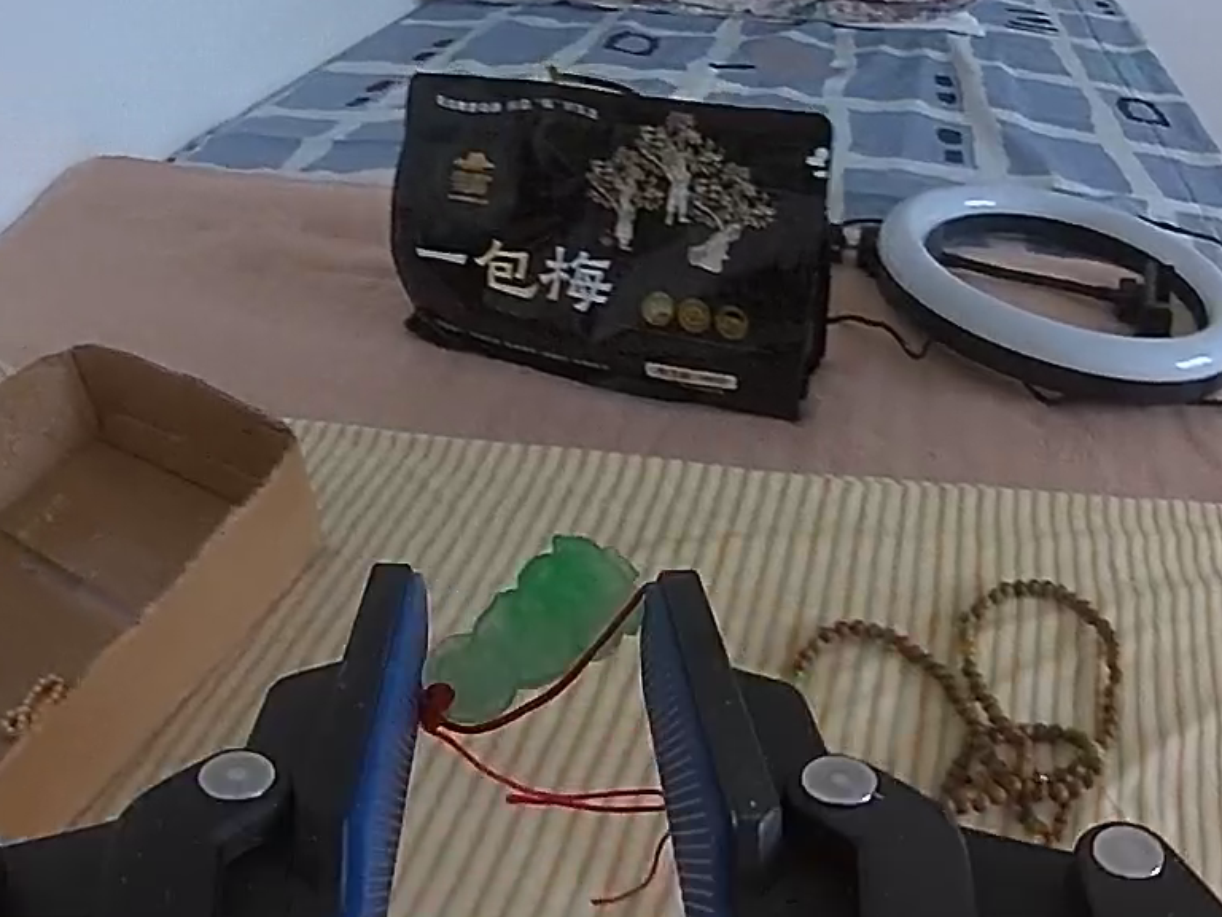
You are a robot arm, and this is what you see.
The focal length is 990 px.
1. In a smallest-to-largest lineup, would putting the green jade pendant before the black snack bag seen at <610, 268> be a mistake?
no
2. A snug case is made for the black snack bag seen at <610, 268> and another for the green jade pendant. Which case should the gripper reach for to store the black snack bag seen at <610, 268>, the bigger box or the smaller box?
the bigger box
